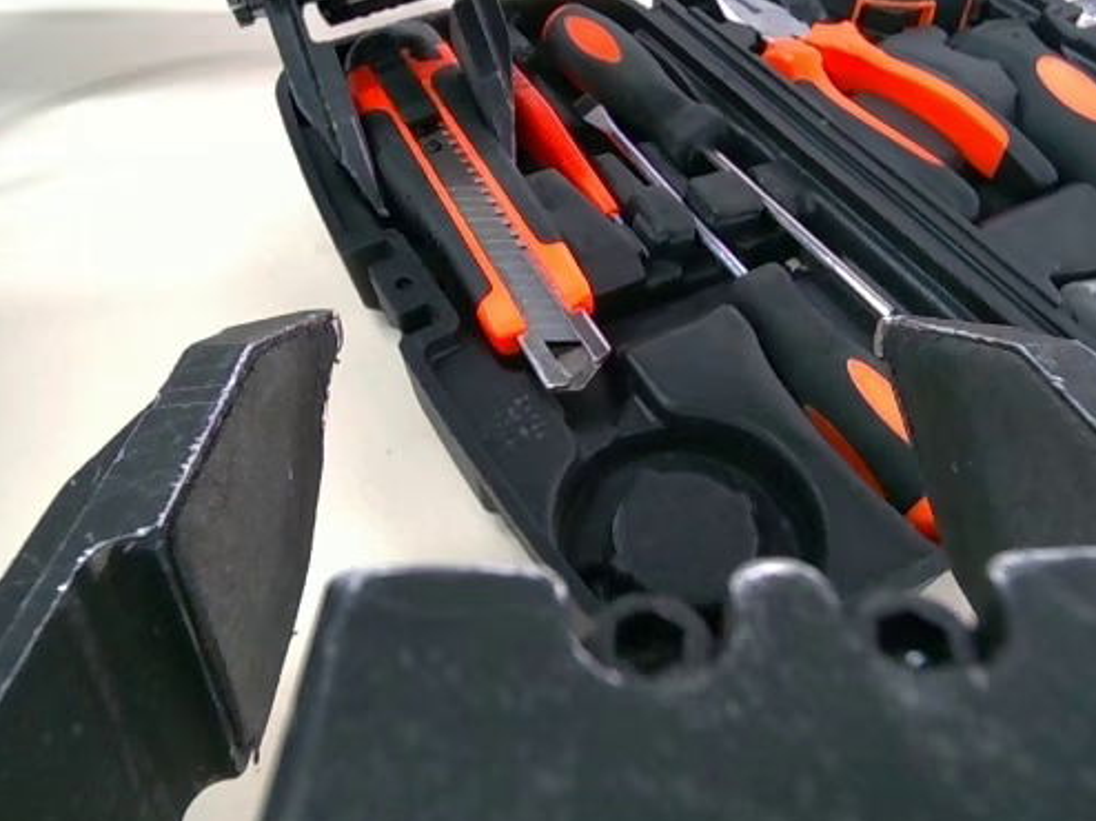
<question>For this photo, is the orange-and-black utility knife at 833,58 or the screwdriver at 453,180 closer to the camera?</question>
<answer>screwdriver</answer>
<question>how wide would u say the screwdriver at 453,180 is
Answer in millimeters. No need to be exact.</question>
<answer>34</answer>
